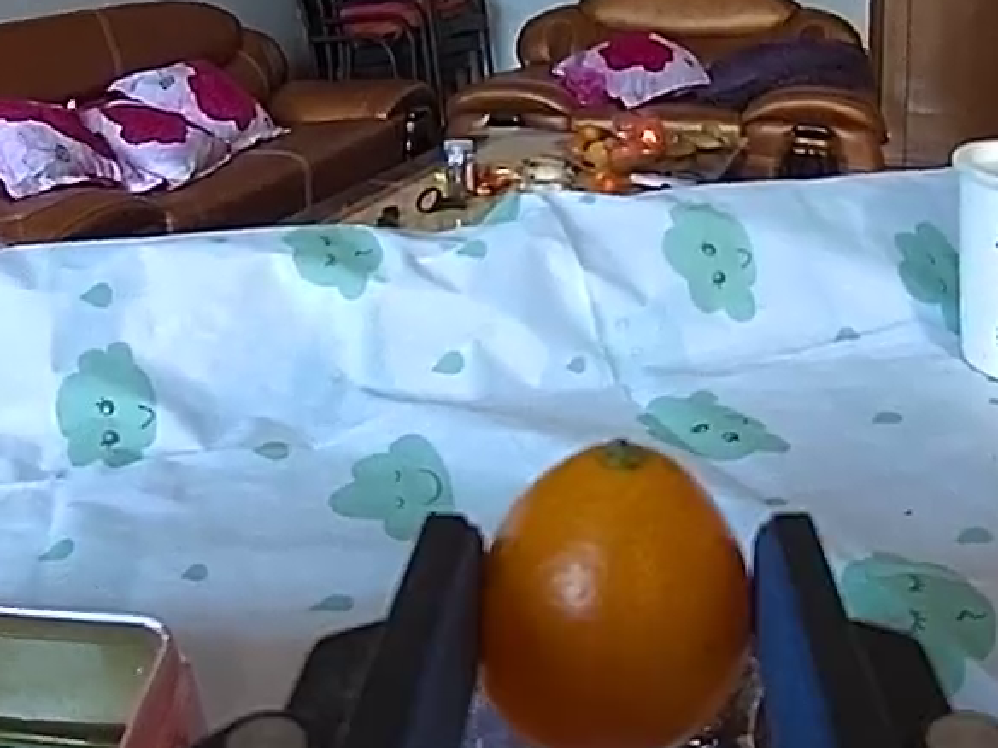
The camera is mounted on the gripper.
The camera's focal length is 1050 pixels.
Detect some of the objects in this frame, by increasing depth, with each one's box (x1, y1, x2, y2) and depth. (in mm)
pink floral pillow: [80, 94, 232, 188]; 2658 mm
pink floral pillow: [111, 63, 284, 152]; 3000 mm
pink floral pillow: [552, 32, 709, 108]; 3645 mm

